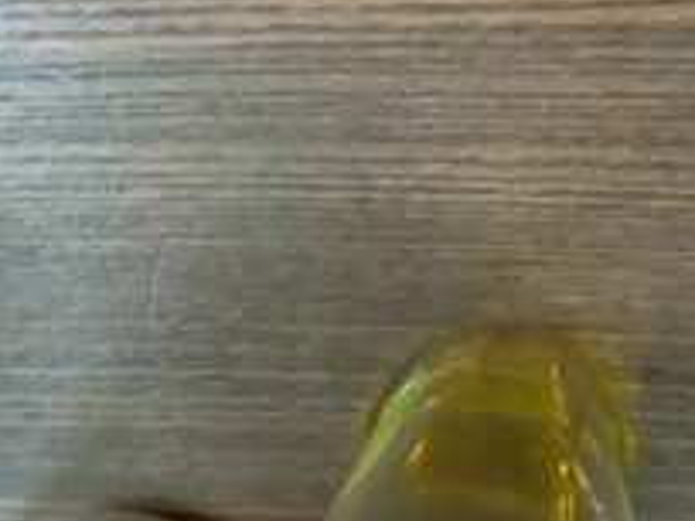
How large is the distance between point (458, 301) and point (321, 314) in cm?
2.4

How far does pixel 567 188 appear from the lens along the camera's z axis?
0.598 ft

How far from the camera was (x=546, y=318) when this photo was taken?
7.29 inches

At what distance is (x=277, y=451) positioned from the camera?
0.197m

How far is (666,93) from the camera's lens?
17.8 centimetres

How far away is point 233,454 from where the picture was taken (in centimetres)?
19.9

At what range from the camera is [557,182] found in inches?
7.18

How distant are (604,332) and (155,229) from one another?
0.079 meters

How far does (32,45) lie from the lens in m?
0.196

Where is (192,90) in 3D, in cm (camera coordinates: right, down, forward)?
(-2.6, -2.8, 19.2)

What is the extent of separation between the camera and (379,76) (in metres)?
0.186

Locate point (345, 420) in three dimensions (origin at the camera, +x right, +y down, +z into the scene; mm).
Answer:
(0, 28, 194)

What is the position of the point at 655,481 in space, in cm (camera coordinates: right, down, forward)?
(5.4, 3.8, 18.5)

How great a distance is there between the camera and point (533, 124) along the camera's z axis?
7.17 inches
